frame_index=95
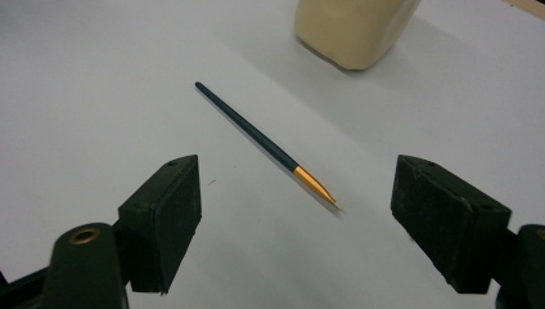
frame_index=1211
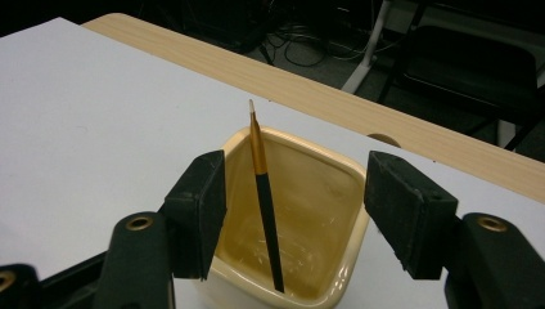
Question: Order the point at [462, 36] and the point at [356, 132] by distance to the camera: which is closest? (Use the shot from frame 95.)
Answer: The point at [356, 132].

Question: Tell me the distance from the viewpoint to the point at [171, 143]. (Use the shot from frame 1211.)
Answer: 29.8 cm.

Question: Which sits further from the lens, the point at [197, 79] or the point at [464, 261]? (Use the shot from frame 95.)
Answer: The point at [197, 79].

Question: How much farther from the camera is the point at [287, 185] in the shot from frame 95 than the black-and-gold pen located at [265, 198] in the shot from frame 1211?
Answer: 3.3 cm.

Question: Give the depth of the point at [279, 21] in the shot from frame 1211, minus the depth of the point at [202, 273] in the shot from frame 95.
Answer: 163.7 cm.

